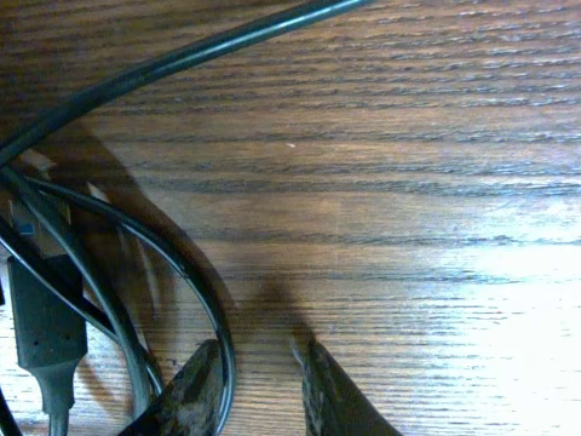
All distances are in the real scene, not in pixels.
Q1. Judging from the image, how far is point (427, 64) from point (437, 241)?
A1. 3.6 cm

Q2. Judging from the image, how far is point (0, 121) from point (231, 96)?
A2. 5.3 cm

Q3. Judging from the image, how far is point (432, 121) from point (470, 399)?
A3. 6.8 cm

Q4. Are the camera and point (470, 399) less than 4 cm apart?
A4. no

Q5. how about point (427, 64), is it farther than 3.6 cm from the camera
A5. yes

